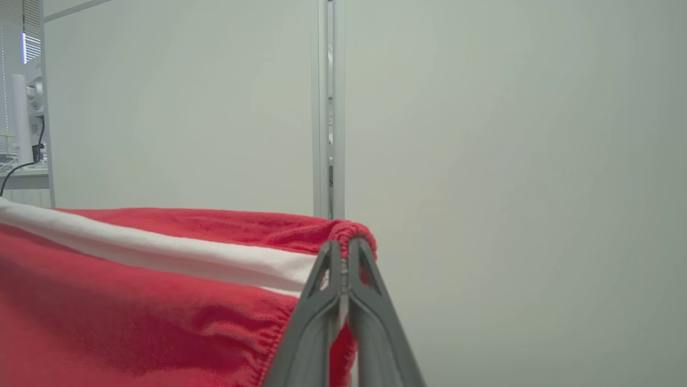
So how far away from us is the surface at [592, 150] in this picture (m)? 0.626 m.
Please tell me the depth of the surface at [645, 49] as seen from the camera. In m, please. 0.604 m or so.
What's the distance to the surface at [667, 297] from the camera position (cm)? It's roughly 56.1 cm from the lens.
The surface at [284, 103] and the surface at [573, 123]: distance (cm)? roughly 67.1 cm
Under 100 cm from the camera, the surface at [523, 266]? yes
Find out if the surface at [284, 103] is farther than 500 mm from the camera yes
